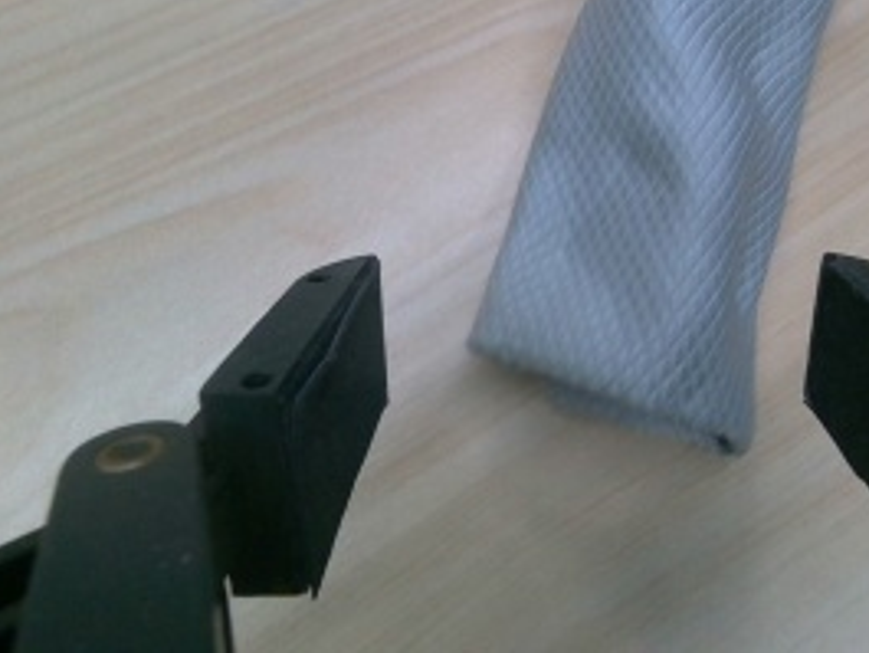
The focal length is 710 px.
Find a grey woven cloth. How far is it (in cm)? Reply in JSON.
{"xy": [621, 300], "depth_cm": 13.7}
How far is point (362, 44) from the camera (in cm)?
16.4
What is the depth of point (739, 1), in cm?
15.1
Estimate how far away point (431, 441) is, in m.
0.14
